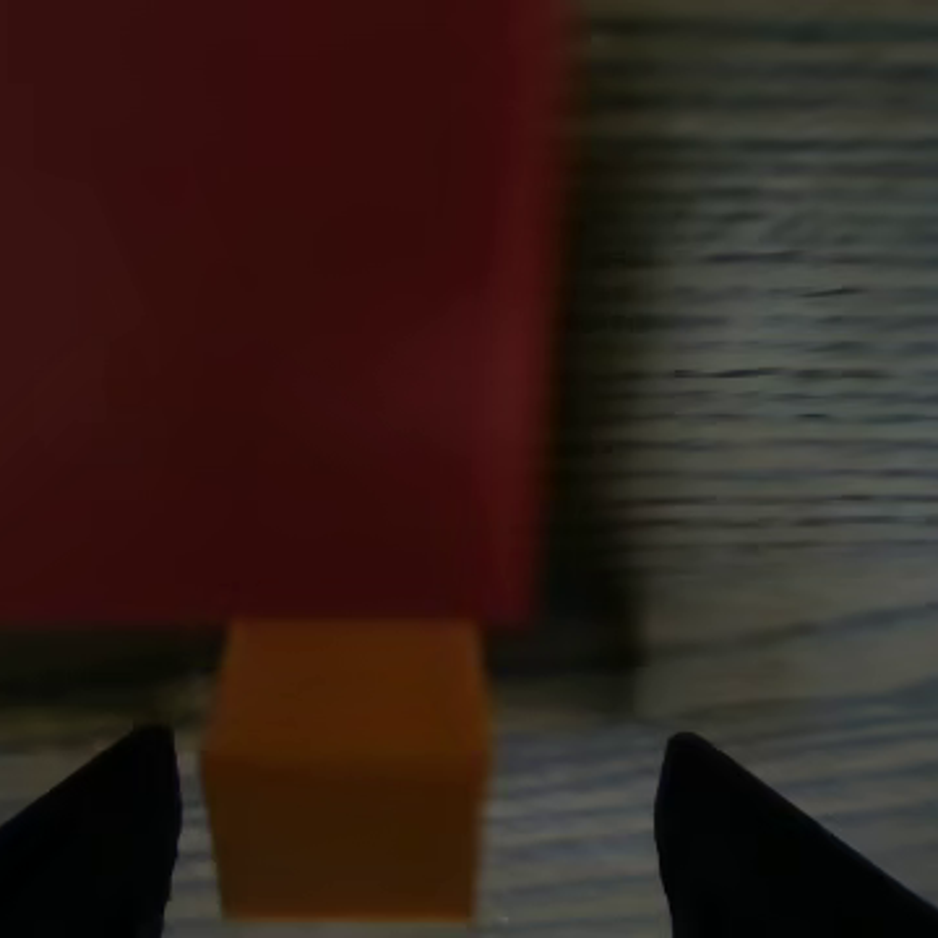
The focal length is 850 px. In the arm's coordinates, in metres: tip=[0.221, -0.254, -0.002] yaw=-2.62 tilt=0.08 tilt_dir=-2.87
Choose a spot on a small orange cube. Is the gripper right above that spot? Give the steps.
Small orange cube: at (347, 764)
Spot straight below the gripper: (408, 783)
Gap right in the image ≈ -0.005 m
Gap up in the image ≈ 0.019 m
Image right, in the arm's axes = (cos(yaw), sin(yaw)) = (cos(-2.62), sin(-2.62)) = (-0.867, -0.498)
Image up, in the arm's axes = (-sin(yaw), cos(yaw)) = (0.498, -0.867)
Move = gap right × image right + gap up × image up = -0.005 × (-0.867, -0.498) + 0.019 × (0.498, -0.867) = (0.014, -0.014) m
New position = tip + move = (0.221, -0.254) + (0.014, -0.014) = (0.235, -0.268) m
Length of the move = √(0.014² + (-0.014)²) = 0.01980 m
Lined up (within 0.02 m)? 0.01980 < 0.02, so yes
